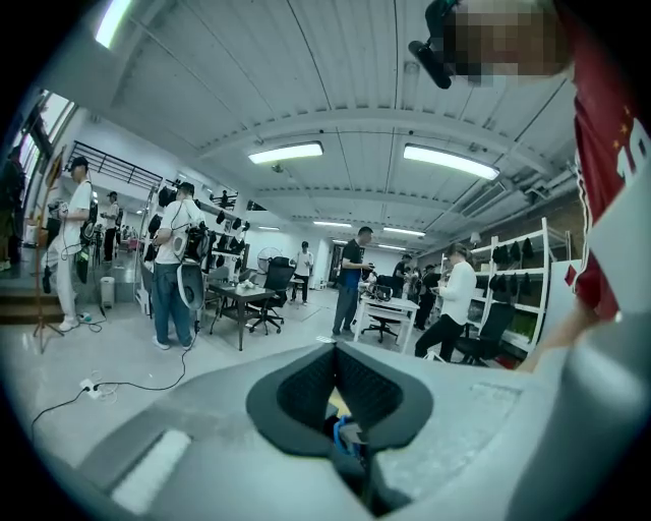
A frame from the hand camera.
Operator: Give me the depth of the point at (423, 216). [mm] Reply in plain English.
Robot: The distance from the camera to the point at (423, 216) is 3376 mm.
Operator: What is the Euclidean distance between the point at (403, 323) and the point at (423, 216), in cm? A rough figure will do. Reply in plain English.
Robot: A straight line from the point at (403, 323) to the point at (423, 216) would be 267 cm long.
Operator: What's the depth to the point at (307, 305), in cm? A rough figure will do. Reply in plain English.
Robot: Measured from the camera, the point at (307, 305) is 371 cm away.
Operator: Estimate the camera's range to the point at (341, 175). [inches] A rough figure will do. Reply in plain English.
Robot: Relative to the camera, the point at (341, 175) sits at a depth of 103 in.
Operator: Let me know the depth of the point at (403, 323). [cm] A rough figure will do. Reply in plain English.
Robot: From the viewpoint of this photo, the point at (403, 323) is 227 cm away.
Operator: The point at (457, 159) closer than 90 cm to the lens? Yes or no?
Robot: No
